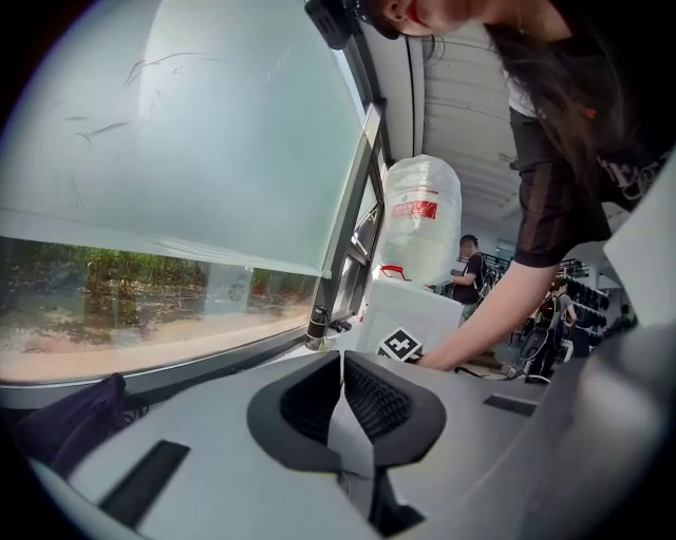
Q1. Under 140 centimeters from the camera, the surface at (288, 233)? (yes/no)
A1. Yes.

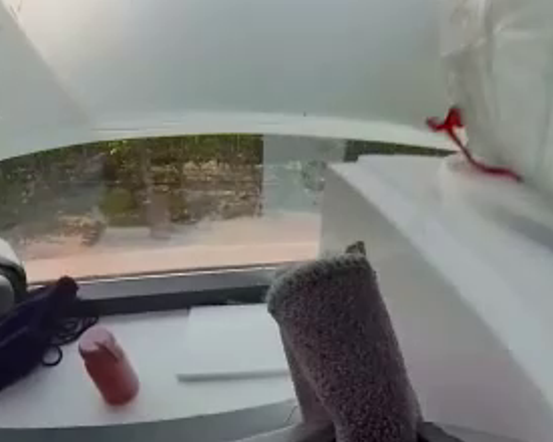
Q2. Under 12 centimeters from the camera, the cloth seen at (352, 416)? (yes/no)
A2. Yes.

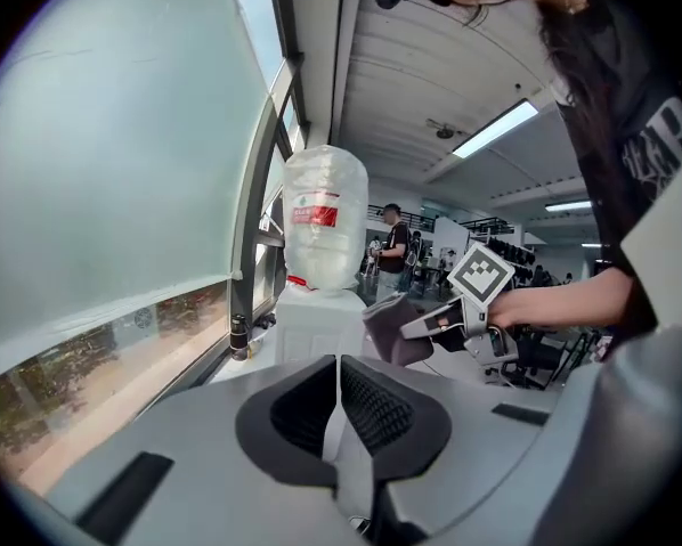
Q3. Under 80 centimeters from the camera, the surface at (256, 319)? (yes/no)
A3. No.

